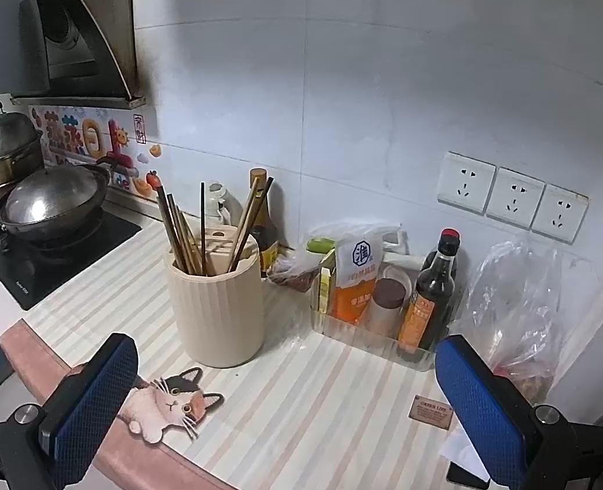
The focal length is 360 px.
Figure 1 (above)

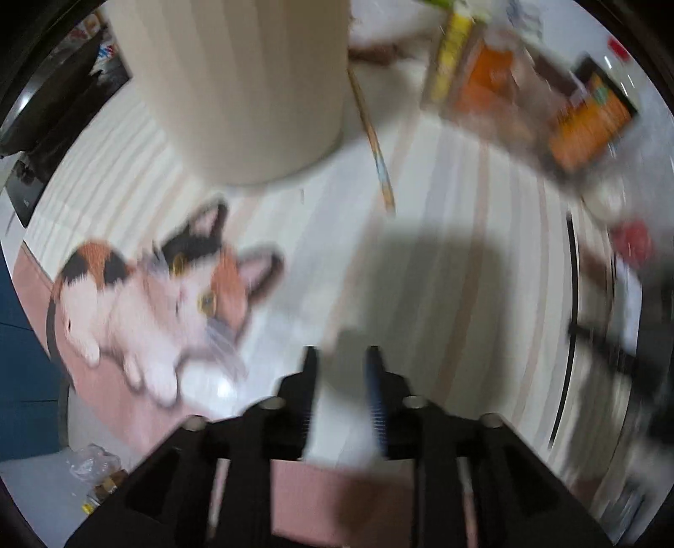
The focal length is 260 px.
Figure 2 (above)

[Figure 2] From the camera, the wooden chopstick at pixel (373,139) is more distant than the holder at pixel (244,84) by 13.6cm.
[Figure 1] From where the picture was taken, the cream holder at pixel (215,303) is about 49.9cm away.
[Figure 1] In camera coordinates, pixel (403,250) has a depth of 66.8cm.
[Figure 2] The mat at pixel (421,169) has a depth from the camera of 22.0cm.
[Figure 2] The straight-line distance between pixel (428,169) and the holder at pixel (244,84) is 18.6cm.
